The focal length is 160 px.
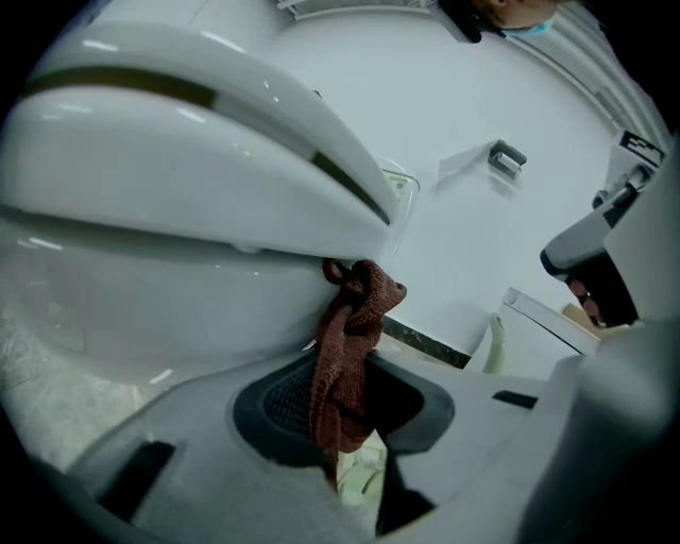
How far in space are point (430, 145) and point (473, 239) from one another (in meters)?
0.50

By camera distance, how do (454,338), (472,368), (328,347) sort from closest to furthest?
(328,347)
(472,368)
(454,338)

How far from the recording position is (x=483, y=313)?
0.64 m

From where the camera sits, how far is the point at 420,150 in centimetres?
62.0

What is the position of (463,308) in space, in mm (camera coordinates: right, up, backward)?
(618, -193, -671)

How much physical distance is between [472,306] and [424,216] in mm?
509

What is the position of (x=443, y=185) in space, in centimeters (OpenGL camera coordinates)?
(48.4, 39.5, -61.9)

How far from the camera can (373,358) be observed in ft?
0.29

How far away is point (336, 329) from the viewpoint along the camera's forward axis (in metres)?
0.09

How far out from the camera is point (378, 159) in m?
0.41

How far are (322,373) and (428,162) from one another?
89.8 cm

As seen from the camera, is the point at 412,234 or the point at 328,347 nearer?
the point at 328,347

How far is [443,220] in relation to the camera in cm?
64.7

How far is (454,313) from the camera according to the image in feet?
2.26

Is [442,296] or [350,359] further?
[442,296]

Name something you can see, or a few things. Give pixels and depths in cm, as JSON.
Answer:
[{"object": "brown cloth", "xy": [345, 361], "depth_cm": 8.7}]

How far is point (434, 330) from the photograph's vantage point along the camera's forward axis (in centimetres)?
73.3

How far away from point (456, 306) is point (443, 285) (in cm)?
13.3
